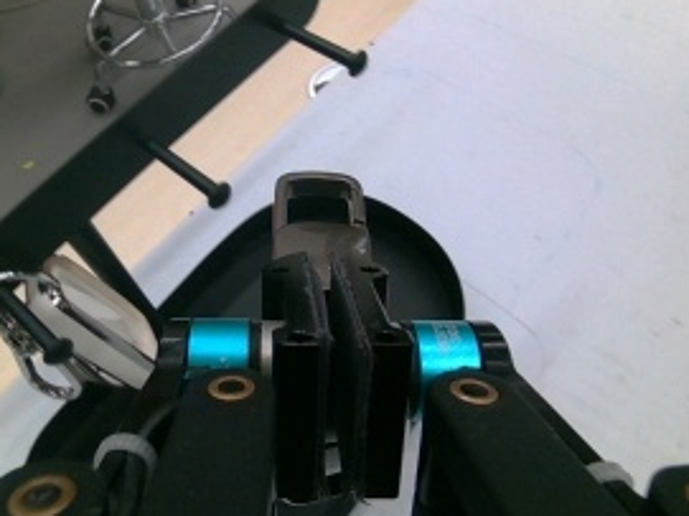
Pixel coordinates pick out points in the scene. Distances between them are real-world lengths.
Prompt: Distance from point <298, 476> to point <385, 34>? No need to be exact.
Response: ~425 mm

Prompt: Distance from point <443, 235> to point <100, 115>? No need to be exact.
Response: ~1120 mm

Prompt: Distance from point <217, 36> to point <52, 115>? No need to be exact.
Response: ~1268 mm

Prompt: Please determine whether point <217, 36> is closer to the camera than point <100, 115>. Return a boolean.
Response: true

Prompt: Which one is deeper in the image, point <489, 74> or point <298, 476>?
Response: point <489, 74>

Prompt: What's nearer the camera in this picture, point <385, 34> or point <443, 235>?
Response: point <443, 235>

